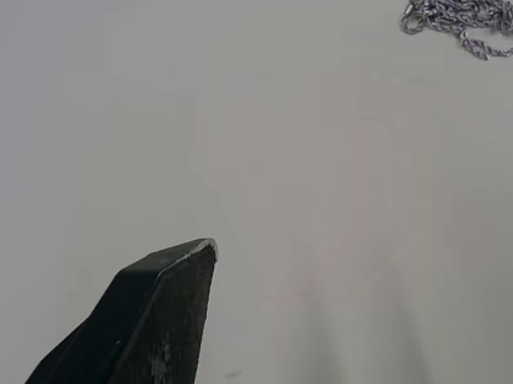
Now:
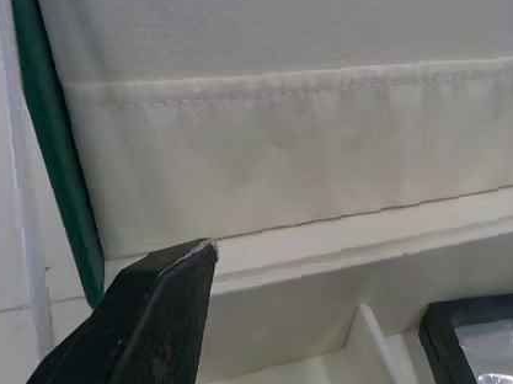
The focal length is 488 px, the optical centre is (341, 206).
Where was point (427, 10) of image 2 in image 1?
out of view
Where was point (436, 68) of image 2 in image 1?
out of view
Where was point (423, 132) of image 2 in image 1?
out of view
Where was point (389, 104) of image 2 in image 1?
out of view
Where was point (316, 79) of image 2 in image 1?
out of view
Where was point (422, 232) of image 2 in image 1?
out of view
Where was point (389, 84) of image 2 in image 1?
out of view
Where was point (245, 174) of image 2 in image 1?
out of view
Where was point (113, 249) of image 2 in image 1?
out of view
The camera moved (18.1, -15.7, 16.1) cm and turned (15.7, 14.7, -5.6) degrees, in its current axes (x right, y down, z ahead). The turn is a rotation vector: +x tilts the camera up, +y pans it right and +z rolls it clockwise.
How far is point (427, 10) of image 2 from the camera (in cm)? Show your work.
Same point in image 1: out of view, so can't triangulate
Estimated depth ≈ 15.2 cm
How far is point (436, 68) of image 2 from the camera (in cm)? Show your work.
Same point in image 1: out of view, so can't triangulate
Estimated depth ≈ 16.1 cm
